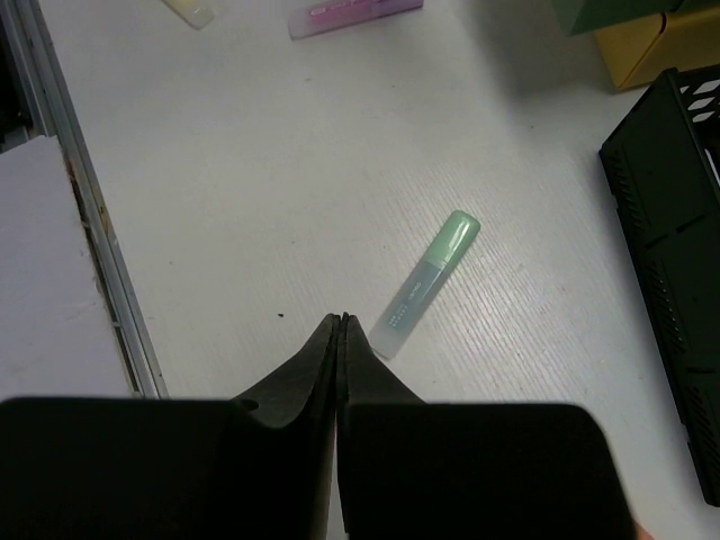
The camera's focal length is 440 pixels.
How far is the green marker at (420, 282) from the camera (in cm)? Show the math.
True size ≈ 2.2 cm
Opposite edges: (411, 276), (436, 293)
Size in pixels = sqrt((436 - 411)^2 + (293 - 276)^2) = 30 px
Depth = focal length * true size / size in pixels = 440 * 2.2 / 30 = 32.3 cm
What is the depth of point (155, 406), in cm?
3.4
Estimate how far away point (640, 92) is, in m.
0.336
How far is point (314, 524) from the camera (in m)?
0.080
